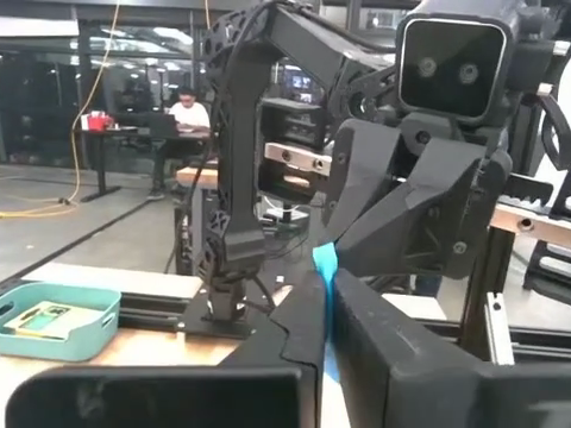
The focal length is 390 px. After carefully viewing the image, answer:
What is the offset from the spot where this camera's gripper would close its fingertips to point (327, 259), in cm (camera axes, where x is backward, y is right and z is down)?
(0.0, 0.0, -0.7)

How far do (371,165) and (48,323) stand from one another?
53.0cm

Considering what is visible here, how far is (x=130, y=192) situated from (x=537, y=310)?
406.6 centimetres

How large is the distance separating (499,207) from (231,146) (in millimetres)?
359

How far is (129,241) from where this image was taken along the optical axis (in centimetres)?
304.5

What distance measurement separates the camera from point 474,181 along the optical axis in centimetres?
15.3

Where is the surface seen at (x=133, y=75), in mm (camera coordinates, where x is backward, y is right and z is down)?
(-4170, -1628, -1489)

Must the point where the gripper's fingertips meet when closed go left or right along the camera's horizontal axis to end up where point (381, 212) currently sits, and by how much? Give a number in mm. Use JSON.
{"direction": "right", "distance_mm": 23}

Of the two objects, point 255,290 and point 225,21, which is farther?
point 255,290

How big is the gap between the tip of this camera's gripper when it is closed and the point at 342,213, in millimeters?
44

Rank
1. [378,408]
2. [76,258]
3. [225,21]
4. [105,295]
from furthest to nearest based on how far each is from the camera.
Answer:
[76,258] > [105,295] > [225,21] > [378,408]

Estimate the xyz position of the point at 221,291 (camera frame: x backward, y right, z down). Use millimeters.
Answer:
(-550, -90, 111)

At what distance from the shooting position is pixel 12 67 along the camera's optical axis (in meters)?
4.310

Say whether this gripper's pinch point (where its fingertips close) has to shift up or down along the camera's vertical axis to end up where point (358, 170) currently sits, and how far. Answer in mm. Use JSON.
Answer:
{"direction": "up", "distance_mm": 39}

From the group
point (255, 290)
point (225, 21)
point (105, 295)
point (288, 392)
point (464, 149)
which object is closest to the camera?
point (288, 392)

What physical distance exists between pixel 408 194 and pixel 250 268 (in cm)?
42.1

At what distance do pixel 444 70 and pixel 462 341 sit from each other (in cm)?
47.5

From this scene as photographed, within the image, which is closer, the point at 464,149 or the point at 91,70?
the point at 464,149

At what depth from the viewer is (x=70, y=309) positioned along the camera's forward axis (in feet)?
1.814

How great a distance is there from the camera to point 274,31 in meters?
0.384

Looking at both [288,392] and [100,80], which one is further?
[100,80]

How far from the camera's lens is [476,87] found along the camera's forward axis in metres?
0.170

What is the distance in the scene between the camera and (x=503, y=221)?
0.547ft

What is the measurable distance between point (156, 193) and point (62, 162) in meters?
1.271

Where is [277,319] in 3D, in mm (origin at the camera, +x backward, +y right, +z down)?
(-74, -1, 20)

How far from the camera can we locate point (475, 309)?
20.38 inches

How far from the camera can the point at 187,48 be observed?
13.327ft
